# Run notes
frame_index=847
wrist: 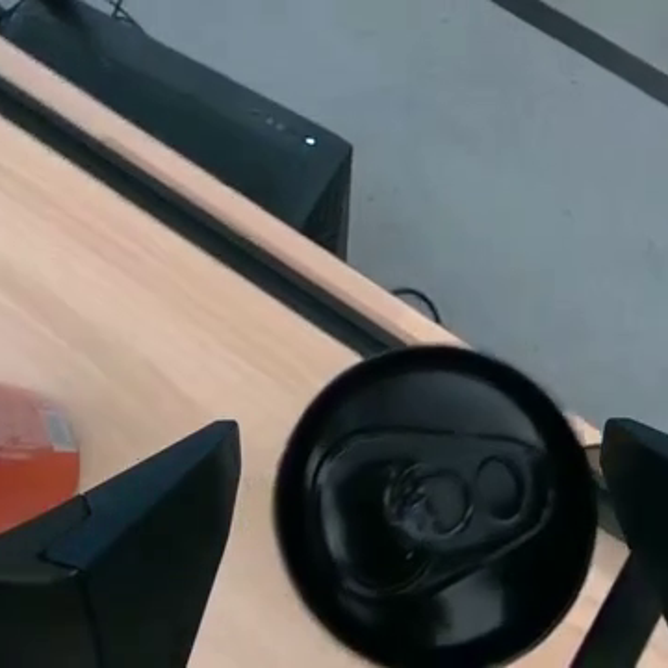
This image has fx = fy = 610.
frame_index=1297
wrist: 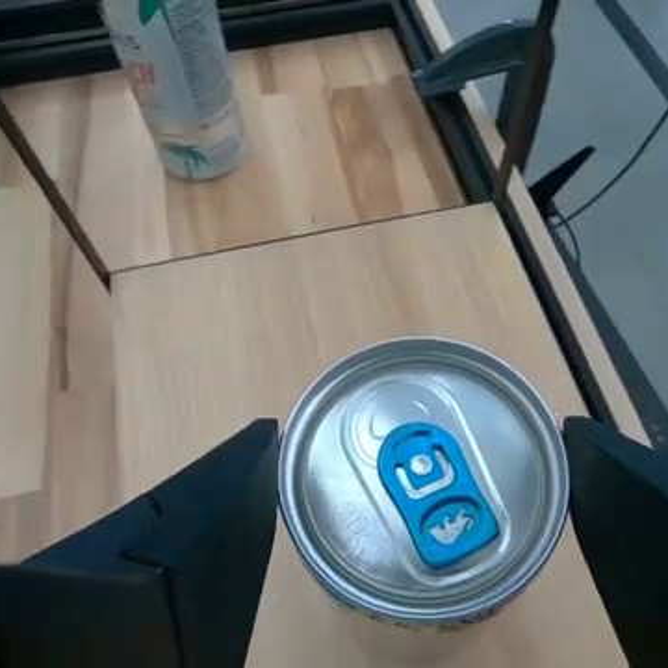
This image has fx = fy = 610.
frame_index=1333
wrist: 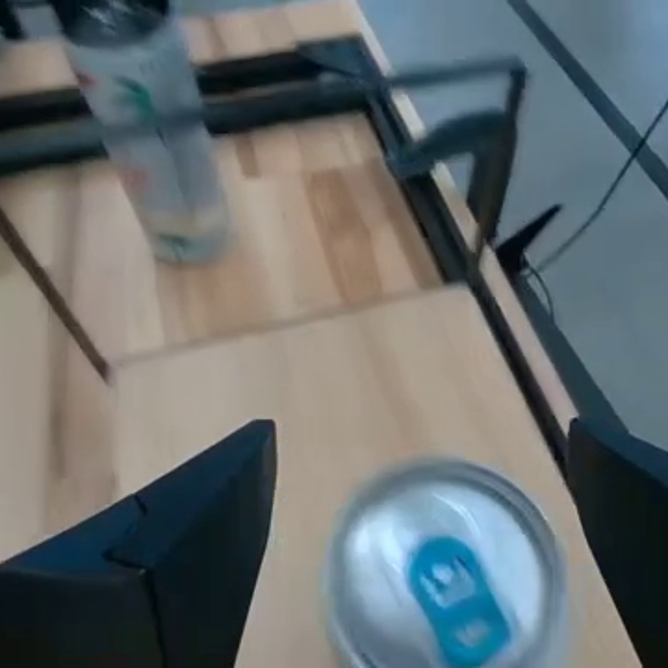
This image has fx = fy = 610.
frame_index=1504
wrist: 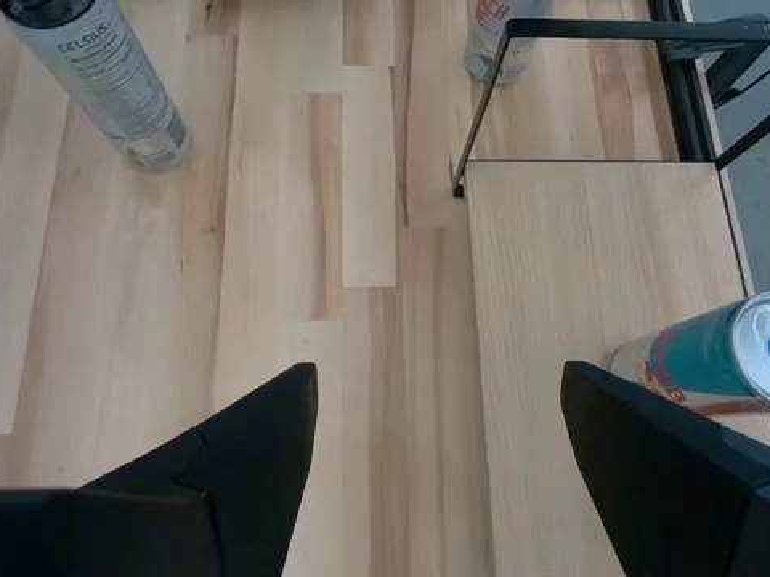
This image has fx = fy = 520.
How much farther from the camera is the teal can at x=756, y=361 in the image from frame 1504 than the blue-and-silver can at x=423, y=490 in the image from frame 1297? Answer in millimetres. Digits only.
116
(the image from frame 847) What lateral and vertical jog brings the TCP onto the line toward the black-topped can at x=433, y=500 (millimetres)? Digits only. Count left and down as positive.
[-1, 12]
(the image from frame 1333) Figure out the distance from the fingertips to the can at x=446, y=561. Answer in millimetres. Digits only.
35
